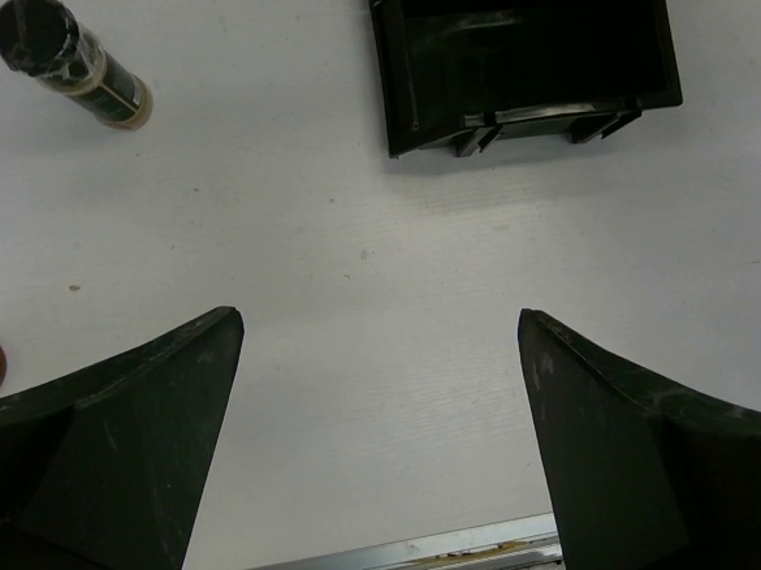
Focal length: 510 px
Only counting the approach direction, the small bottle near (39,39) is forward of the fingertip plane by 17 cm.
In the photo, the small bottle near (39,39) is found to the left of the gripper.
